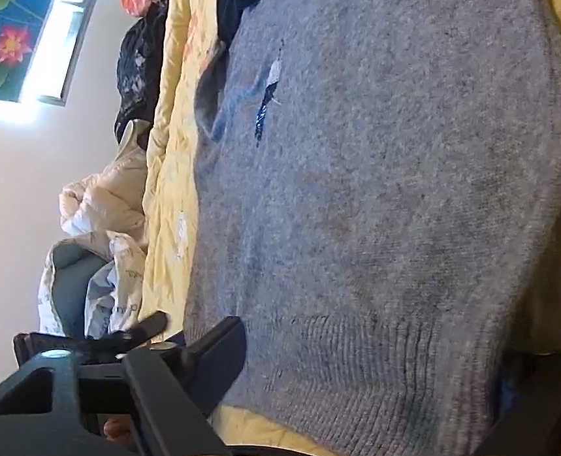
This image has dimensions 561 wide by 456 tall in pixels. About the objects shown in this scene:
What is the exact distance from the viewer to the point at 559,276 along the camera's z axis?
116mm

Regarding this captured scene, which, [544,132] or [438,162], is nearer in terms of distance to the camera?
[544,132]

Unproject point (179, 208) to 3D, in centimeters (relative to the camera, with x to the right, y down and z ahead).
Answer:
(-13.4, -2.5, 63.3)

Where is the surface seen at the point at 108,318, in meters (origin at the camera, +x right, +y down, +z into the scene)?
(-0.322, 0.166, 0.857)

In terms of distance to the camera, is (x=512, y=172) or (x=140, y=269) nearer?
(x=512, y=172)

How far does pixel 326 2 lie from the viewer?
290mm

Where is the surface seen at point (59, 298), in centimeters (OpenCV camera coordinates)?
(-44.8, 14.0, 90.1)

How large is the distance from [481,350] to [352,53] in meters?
0.182

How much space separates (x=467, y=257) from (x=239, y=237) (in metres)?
0.251

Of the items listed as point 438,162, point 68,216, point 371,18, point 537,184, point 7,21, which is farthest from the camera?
point 7,21

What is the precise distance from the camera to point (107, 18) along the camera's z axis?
2315 millimetres

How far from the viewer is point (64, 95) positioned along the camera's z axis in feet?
7.315

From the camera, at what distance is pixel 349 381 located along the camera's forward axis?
0.656ft

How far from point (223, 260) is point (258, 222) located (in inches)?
3.48

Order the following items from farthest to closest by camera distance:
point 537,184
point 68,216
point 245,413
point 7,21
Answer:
1. point 7,21
2. point 68,216
3. point 245,413
4. point 537,184

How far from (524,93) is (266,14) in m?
0.326

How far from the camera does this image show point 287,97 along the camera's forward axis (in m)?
0.325

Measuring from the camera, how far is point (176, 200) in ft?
2.186

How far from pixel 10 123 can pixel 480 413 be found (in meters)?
2.511

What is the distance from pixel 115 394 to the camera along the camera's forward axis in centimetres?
8.5

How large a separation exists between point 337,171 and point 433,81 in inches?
2.94

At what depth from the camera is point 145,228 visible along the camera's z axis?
3.423ft

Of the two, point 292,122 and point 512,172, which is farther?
point 292,122
